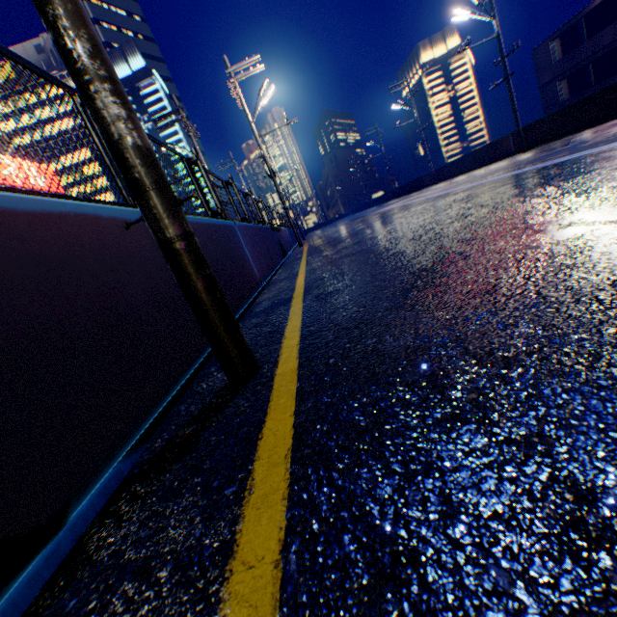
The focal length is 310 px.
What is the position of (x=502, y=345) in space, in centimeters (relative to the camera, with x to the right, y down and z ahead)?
(72, 14, 115)

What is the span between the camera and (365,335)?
1.76 meters

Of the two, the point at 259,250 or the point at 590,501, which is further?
the point at 259,250

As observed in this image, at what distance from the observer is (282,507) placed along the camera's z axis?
848 millimetres

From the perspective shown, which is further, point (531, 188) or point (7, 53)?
point (531, 188)

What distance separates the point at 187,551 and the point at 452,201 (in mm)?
8171

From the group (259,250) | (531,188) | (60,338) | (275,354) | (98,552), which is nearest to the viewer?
(98,552)

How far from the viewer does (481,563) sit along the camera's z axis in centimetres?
56

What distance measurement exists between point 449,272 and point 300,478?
6.07 ft

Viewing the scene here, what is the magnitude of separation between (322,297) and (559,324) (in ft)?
7.02

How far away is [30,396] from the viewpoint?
3.99 ft

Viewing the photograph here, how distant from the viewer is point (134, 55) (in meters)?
72.4

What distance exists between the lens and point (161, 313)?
2324mm

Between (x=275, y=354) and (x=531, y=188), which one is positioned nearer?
(x=275, y=354)

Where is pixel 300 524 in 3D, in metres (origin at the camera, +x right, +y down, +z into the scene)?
(-0.02, 0.54, 0.78)

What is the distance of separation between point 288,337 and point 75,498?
1427 mm

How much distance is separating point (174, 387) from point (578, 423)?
6.60 ft

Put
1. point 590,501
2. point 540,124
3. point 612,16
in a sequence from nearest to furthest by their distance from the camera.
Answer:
point 590,501 → point 540,124 → point 612,16

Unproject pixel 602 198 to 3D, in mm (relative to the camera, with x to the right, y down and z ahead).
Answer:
(2364, -889, 2484)

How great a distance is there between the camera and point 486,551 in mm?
569

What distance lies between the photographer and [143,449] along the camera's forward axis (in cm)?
149

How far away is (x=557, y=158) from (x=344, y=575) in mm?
9242

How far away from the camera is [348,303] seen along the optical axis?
2.53 meters
